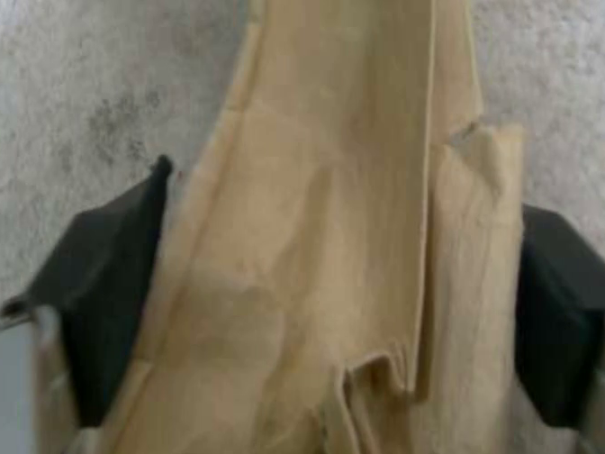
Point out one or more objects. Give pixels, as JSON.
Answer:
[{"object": "flat brown paper bag", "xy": [330, 243]}]

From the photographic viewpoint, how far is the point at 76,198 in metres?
0.157

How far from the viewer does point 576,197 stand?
144 mm

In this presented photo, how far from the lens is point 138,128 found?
0.163 metres

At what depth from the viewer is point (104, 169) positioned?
159 mm

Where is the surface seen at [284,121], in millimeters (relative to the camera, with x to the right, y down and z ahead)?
(-6, -28, 153)

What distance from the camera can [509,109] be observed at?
15.7 cm

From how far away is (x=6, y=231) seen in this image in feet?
0.508

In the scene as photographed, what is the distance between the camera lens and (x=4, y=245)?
153 mm

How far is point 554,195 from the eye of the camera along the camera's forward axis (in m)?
0.146
